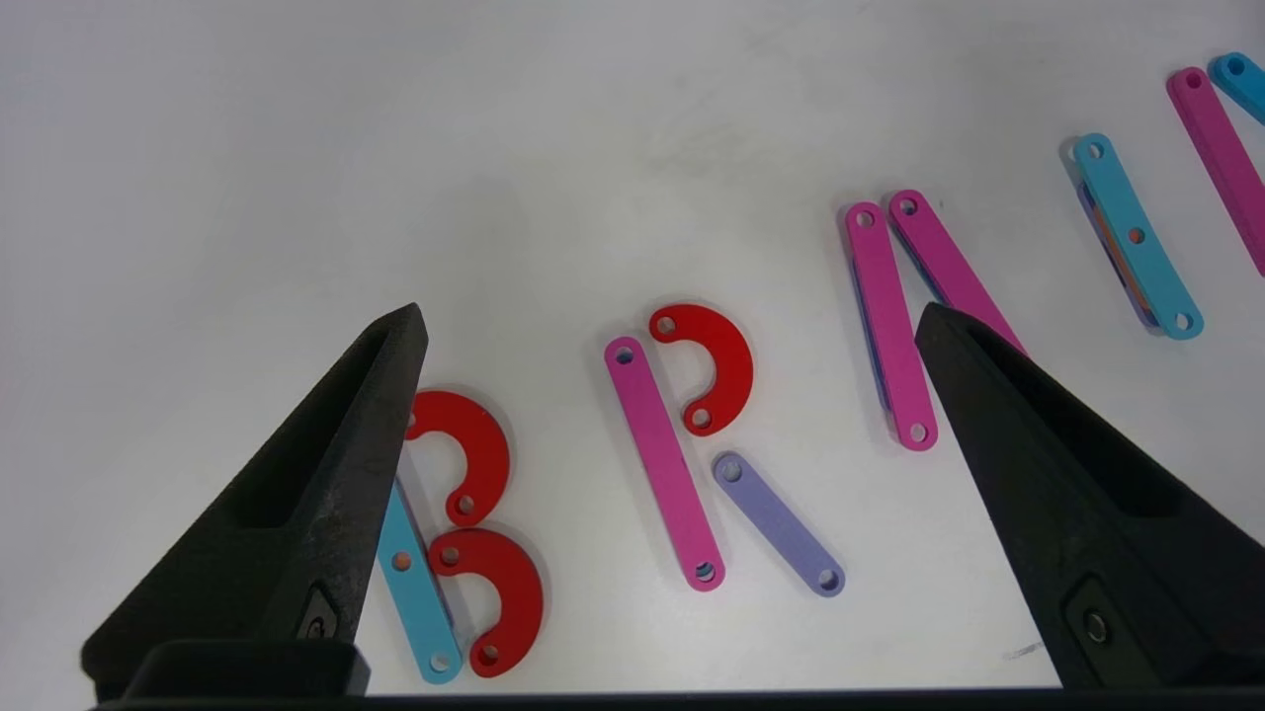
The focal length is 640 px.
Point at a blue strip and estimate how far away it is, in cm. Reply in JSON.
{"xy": [1131, 230], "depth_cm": 33.9}
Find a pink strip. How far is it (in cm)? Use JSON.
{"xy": [647, 418], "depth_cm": 31.6}
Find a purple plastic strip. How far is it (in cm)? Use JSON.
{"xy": [801, 551], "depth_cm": 31.7}
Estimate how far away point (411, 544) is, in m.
0.303
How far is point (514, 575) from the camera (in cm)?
30.7
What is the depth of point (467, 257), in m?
0.333
